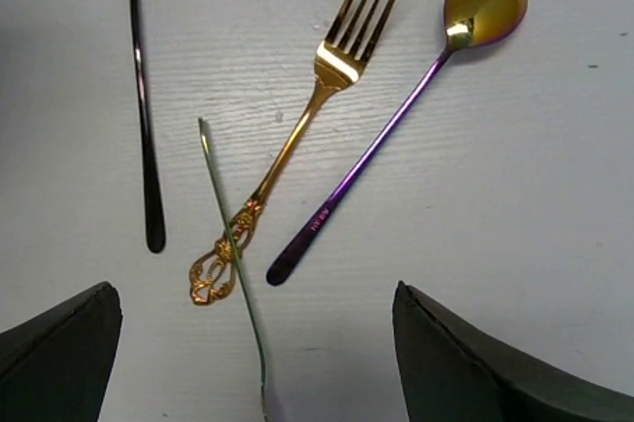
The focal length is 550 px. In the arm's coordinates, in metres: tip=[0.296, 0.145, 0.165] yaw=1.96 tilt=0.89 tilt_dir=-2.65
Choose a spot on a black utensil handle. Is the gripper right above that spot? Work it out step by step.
Black utensil handle: pixel (292, 256)
Spot straight below the gripper: (302, 267)
Offset right in the image ≈ -0.005 m
Offset up in the image ≈ 0.006 m
Image right, in the arm's axes = (cos(yaw), sin(yaw)) = (cos(1.96), sin(1.96)) = (-0.379, 0.925)
Image up, in the arm's axes = (-sin(yaw), cos(yaw)) = (-0.925, -0.379)
Move = offset right × image right + offset up × image up = -0.005 × (-0.379, 0.925) + 0.006 × (-0.925, -0.379) = (-0.004, -0.007) m
Goal = tip + move = (0.296, 0.145) + (-0.004, -0.007) = (0.292, 0.138) m
Distance to move = √((-0.004)² + (-0.007)²) = 0.008 m
Lined up (within 0.02 m)? 0.008 < 0.02, so yes
